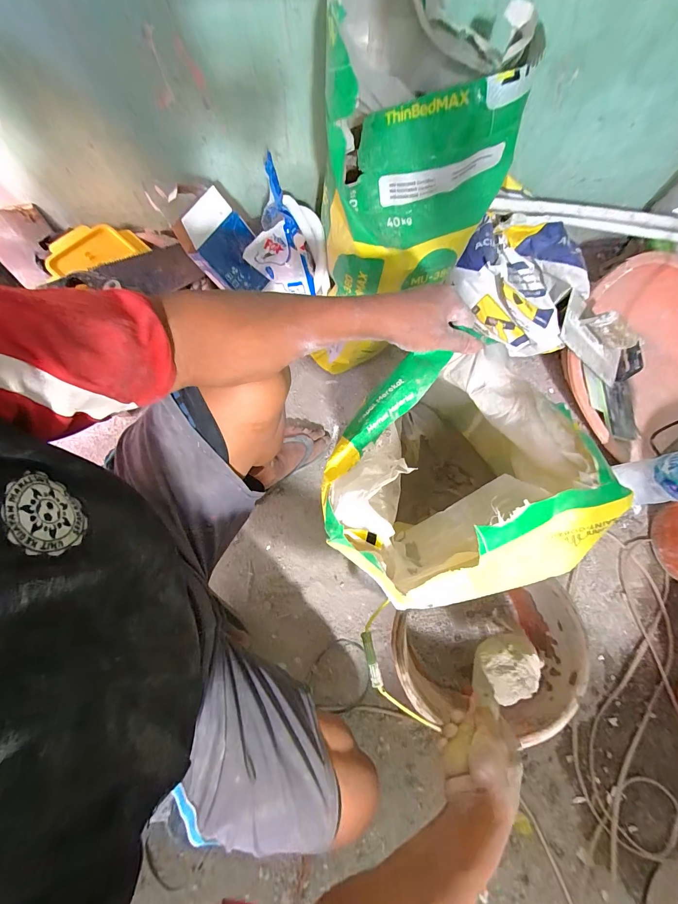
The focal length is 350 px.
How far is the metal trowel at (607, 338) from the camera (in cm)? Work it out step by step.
Edge pixels: (567, 301), (640, 370)
Real size ≈ 21.3 cm
Apparent size = √((640 − 567)² + (370 − 301)²) = 100 px
Depth = focal length × real size ÷ apparent size = 350 × 21.3 ÷ 100 = 74.5 cm
